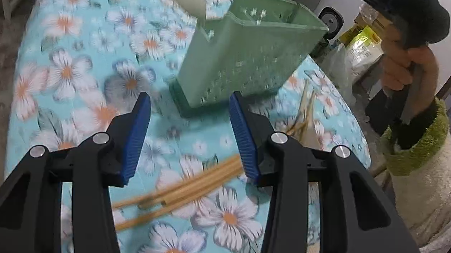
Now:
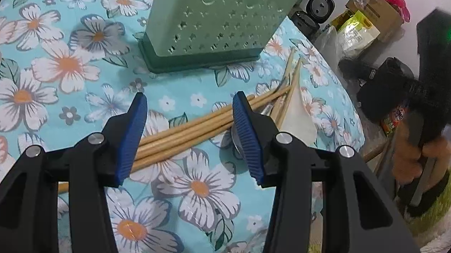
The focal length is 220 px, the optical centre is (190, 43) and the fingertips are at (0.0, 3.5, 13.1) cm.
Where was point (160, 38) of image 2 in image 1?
[194, 91]
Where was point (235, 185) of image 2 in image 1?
[258, 214]
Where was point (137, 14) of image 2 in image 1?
[165, 57]
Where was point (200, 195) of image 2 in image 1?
[230, 224]
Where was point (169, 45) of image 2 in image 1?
[202, 96]
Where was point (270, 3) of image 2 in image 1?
[292, 52]
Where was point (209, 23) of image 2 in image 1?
[238, 76]
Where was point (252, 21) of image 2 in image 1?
[275, 68]
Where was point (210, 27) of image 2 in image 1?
[238, 78]
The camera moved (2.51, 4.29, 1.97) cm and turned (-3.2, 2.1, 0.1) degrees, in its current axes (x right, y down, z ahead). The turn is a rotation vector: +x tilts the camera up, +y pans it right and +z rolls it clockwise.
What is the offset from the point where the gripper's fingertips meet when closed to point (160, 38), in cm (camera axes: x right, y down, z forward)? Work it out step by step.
In image 1: (194, 91)
Lens distortion: small
Corrected for the turn = (194, 91) rotated by (3.2, -2.1, -0.1) degrees = (186, 78)
Parallax in y = 78 - 38 = 40 px
Pixels from centre = 78 - 43 = 35 px
Depth = (focal length × move down - pixels from centre × move ahead) / parallax = (220 × 4.29 - 35 × 1.97) / 40 = (943.8 - 68.95) / 40 = 874.85 / 40 = 21.9 cm
Right of the camera = (x - centre x) × depth / focal length = (160 - 190) × 21.9 / 220 = -3.0 cm
Down from the camera = (y - centre y) × depth / focal length = (38 - 43) × 21.9 / 220 = -0.5 cm
From the fingertips = (right, down, depth) - fingertips = (-3.0, -0.5, 21.9) - (0.0, 3.5, 13.1) = (-3.0, -4.0, 8.8) cm
Between the fingers? no
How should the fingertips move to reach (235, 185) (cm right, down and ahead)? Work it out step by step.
In image 1: (258, 214)
Lens distortion: too large to triangulate
Depth ≈ 16.1 cm
Right of the camera ≈ 3.9 cm
Down from the camera ≈ 12.5 cm
From the fingertips = (right, down, depth) - fingertips = (3.9, 12.5, 16.1) - (0.0, 3.5, 13.1) = (3.9, 9.0, 3.0) cm
Between the fingers? no
